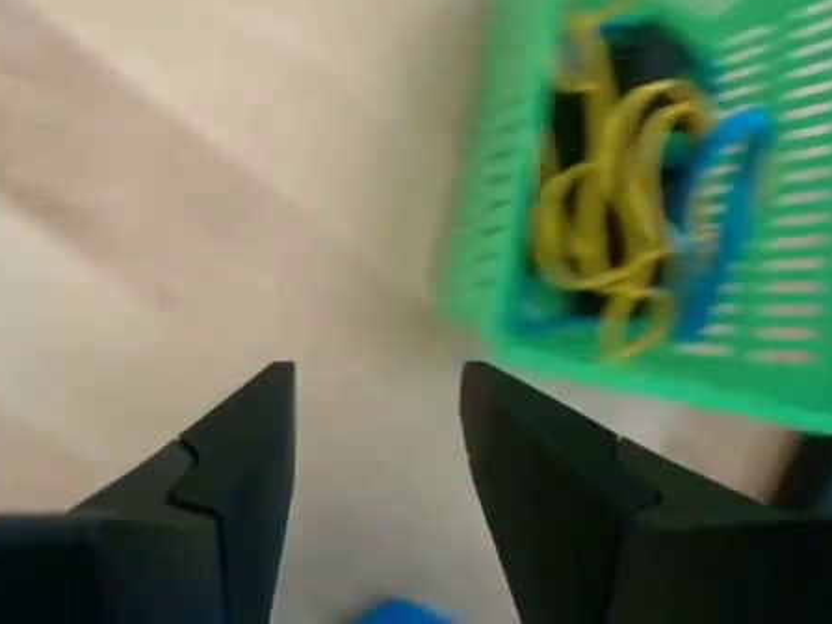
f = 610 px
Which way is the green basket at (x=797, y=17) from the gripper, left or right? right
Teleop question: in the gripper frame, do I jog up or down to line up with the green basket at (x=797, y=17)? up
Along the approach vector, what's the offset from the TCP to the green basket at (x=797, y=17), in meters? 0.117
